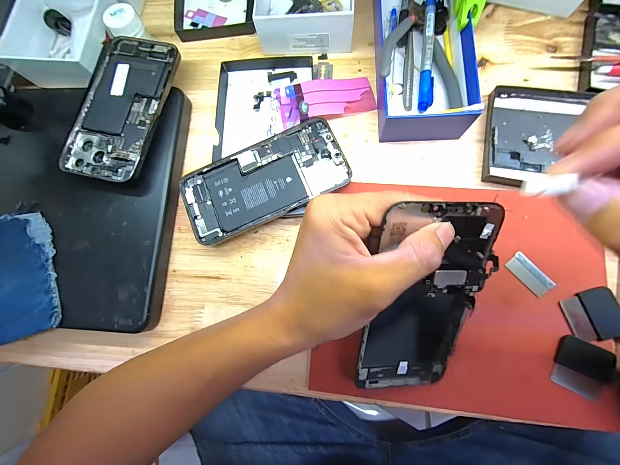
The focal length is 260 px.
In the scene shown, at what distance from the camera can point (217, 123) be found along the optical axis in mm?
285

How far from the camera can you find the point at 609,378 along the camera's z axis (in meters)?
0.213

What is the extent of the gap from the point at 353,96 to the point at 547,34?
0.213 m

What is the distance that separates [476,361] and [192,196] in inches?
11.85

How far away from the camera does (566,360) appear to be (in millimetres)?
218

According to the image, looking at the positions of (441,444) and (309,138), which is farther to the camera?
(441,444)

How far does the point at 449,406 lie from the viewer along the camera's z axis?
0.731ft

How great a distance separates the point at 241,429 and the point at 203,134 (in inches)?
14.63

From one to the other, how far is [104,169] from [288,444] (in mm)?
398

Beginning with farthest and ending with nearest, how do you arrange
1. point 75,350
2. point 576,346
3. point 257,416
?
point 257,416 > point 75,350 > point 576,346

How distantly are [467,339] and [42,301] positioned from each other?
0.389 meters

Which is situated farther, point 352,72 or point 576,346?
point 352,72

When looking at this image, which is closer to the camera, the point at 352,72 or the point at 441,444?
the point at 352,72

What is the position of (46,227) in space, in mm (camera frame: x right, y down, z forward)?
(-264, -5, 264)

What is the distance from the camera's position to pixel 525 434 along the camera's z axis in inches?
14.24

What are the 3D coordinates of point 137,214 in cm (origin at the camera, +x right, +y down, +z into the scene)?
(-17.2, -1.8, 26.4)

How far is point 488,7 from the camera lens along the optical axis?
0.956 ft

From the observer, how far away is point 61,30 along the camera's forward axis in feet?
1.045

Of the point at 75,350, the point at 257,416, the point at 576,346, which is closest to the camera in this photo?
the point at 576,346

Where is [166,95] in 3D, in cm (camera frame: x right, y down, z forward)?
(-14.8, -14.1, 27.2)

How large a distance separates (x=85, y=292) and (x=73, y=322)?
2.9 cm

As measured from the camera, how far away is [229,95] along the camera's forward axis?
0.985 ft

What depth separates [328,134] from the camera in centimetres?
25.9
